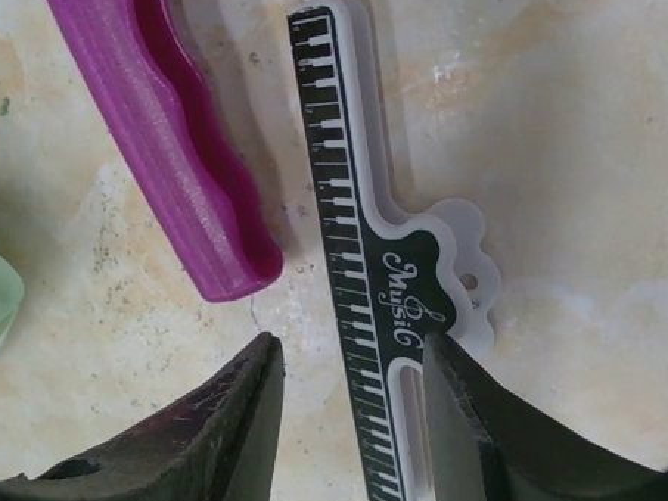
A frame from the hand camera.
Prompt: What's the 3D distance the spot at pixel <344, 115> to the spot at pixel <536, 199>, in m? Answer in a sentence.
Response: The direct distance between the spot at pixel <344, 115> and the spot at pixel <536, 199> works out to 0.052 m.

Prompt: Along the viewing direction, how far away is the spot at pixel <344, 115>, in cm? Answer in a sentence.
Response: The z-distance from the camera to the spot at pixel <344, 115> is 15.5 cm.

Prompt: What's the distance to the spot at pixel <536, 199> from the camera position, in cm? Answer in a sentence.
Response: From where the picture was taken, the spot at pixel <536, 199> is about 15.6 cm away.

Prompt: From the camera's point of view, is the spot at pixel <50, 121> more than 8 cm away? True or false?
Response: true

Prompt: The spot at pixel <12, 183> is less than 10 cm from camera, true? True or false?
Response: false

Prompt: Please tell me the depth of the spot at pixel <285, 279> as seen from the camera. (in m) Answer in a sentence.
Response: The range from the camera to the spot at pixel <285, 279> is 0.192 m.

